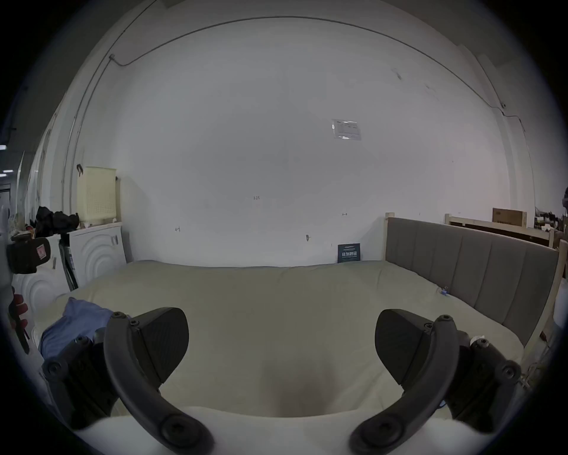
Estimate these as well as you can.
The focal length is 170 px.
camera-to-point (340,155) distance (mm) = 1092
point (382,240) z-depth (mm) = 1164
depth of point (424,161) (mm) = 1094
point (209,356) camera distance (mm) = 345
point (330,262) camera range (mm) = 1176
